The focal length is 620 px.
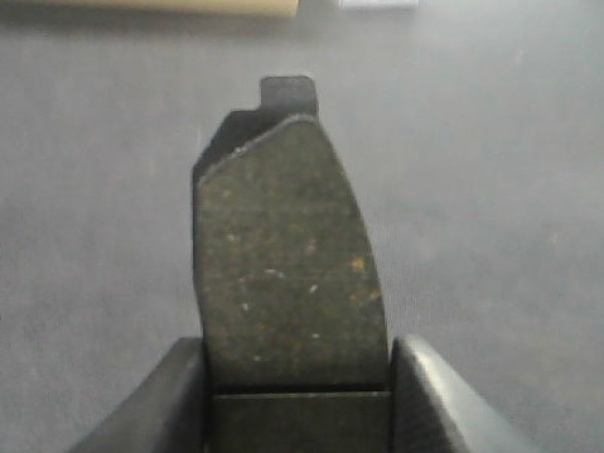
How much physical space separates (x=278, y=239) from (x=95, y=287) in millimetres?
353

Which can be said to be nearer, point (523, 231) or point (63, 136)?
point (523, 231)

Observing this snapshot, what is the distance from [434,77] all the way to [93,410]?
585 millimetres

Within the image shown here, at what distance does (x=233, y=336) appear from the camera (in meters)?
0.117

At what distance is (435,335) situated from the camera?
432 mm

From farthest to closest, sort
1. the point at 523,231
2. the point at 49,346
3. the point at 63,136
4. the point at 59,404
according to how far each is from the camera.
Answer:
the point at 63,136 > the point at 523,231 > the point at 49,346 > the point at 59,404

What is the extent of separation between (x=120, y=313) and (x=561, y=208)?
39.8 cm

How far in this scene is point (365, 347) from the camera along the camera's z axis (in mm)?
119

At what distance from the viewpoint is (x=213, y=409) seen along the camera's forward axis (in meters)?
0.118

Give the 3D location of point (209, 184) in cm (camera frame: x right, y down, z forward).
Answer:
(-1.7, -0.8, 11.7)

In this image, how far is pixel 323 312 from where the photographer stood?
0.386 feet

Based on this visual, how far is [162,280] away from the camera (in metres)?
0.450

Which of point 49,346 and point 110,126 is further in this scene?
point 110,126

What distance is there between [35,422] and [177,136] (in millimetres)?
325

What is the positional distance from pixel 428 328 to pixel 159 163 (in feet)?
0.942

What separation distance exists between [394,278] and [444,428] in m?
0.392

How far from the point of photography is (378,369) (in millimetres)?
120

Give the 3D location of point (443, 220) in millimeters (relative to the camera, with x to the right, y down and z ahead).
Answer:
(123, -6, 541)

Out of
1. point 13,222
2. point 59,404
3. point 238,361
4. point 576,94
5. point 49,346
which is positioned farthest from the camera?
point 576,94

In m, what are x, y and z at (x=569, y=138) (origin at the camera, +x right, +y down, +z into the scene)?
(0.292, -0.097, 0.683)

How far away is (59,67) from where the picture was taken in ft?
2.318

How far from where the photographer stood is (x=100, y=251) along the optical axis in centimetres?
46.9
